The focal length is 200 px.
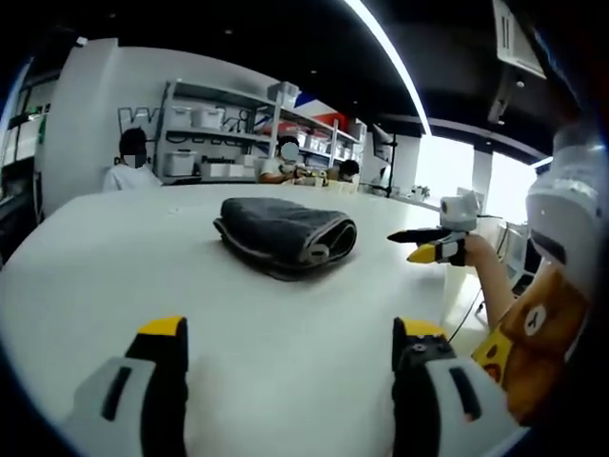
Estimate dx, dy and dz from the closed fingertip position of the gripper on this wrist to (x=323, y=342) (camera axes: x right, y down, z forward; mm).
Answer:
(24, 50, 30)

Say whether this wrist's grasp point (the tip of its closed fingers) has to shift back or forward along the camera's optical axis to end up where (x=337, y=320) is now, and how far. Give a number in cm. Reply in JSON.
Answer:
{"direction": "forward", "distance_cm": 6.0}

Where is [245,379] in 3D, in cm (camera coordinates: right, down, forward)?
(-3.8, 10.7, 10.8)

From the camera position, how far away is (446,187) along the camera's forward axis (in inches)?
172.14

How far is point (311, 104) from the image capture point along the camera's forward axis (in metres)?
3.843

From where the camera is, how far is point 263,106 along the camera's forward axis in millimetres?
2569

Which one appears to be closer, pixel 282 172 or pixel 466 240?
pixel 466 240

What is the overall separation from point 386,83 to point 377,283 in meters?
4.323

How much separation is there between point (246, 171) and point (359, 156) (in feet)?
12.086

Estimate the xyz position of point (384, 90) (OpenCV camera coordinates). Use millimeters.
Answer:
(1850, -2942, 3288)

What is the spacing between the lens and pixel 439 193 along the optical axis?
14.898 feet

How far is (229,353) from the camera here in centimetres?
12.8

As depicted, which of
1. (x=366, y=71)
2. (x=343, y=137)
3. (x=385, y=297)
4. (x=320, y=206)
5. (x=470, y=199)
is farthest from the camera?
(x=343, y=137)

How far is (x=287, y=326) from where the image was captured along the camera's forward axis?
0.557ft

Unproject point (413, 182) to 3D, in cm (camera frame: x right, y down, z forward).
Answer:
(330.0, -130.4, 501.1)

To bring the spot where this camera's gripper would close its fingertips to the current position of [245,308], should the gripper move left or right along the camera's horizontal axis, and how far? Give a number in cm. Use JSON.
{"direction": "left", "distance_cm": 5.2}

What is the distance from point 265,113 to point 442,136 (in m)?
4.888

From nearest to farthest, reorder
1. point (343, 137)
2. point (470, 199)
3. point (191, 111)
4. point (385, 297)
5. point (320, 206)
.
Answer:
point (385, 297) → point (470, 199) → point (320, 206) → point (191, 111) → point (343, 137)

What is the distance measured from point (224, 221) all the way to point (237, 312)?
0.564ft

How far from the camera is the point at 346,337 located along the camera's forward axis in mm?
162

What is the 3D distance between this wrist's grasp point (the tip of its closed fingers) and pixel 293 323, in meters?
0.065

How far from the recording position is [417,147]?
4.785 metres

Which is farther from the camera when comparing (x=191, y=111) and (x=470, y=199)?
(x=191, y=111)

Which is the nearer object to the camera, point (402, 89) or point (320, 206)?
point (320, 206)

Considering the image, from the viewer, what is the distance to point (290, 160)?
198.9 centimetres

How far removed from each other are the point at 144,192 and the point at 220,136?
220.2 cm

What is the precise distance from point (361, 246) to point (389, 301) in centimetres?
19.1
